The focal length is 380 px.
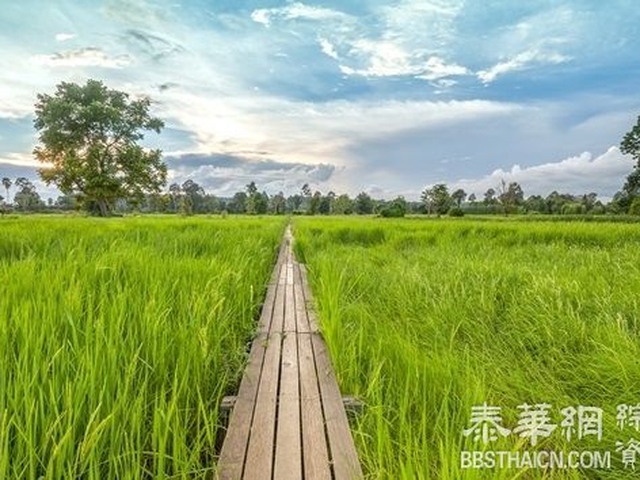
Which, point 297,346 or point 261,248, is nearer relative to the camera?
point 297,346

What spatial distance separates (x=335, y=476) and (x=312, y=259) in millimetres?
5840

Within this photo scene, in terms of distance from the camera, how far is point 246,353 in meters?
3.06

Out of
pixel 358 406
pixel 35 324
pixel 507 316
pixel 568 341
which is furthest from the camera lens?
pixel 507 316

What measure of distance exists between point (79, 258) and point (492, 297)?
15.0 feet

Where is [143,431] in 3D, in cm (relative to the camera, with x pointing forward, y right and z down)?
(164, -80, 86)

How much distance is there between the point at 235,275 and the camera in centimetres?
406

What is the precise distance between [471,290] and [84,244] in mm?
5299

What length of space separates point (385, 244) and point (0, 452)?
11327 mm

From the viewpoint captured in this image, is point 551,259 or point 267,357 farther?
point 551,259

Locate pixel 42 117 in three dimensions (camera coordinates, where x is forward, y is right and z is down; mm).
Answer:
(28353, -22050, -9743)

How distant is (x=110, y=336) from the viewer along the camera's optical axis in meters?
1.83

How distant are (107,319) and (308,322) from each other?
2259 millimetres

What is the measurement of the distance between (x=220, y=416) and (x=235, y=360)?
24.6 inches

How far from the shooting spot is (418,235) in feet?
42.9

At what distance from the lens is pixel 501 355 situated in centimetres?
342

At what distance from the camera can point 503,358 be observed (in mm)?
3255

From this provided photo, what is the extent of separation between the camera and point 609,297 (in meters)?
4.20

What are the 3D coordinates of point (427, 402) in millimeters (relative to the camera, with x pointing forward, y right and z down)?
(2452, 665, 1016)

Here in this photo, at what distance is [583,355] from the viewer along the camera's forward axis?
2975mm

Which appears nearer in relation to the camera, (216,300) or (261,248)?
(216,300)

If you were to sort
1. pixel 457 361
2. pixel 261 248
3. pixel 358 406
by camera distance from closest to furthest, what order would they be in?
pixel 358 406, pixel 457 361, pixel 261 248

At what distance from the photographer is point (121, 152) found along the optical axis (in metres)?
30.2
